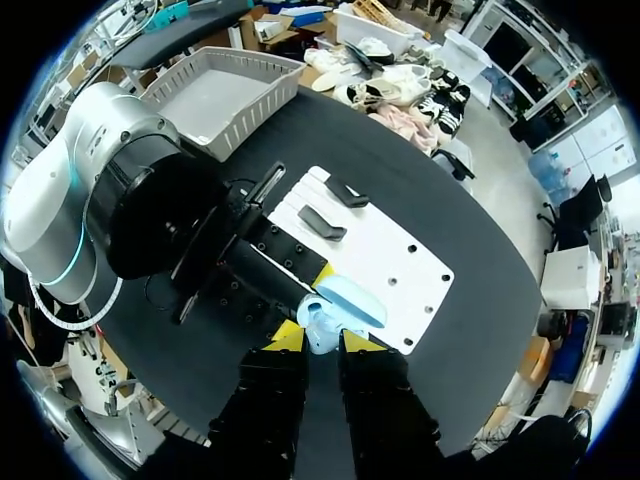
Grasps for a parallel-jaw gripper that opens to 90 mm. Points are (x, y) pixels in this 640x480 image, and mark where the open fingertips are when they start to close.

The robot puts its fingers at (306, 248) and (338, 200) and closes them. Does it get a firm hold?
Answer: No

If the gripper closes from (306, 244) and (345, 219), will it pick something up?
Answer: No

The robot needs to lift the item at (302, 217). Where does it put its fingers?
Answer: [[299, 206], [343, 247]]

